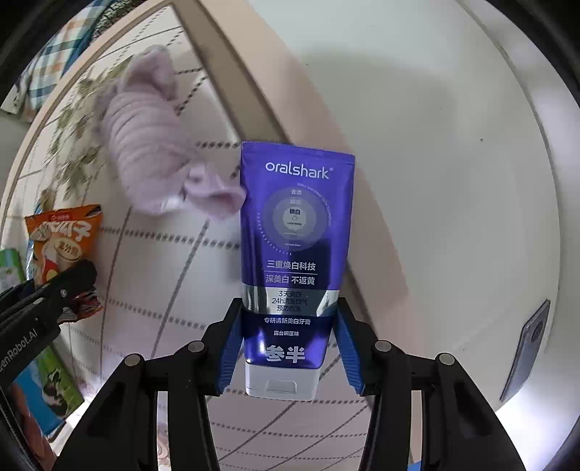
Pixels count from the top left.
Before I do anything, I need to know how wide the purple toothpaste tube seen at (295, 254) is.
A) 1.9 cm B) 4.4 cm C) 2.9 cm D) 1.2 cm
B
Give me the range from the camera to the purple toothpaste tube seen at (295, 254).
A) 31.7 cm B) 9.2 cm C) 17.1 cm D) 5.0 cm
B
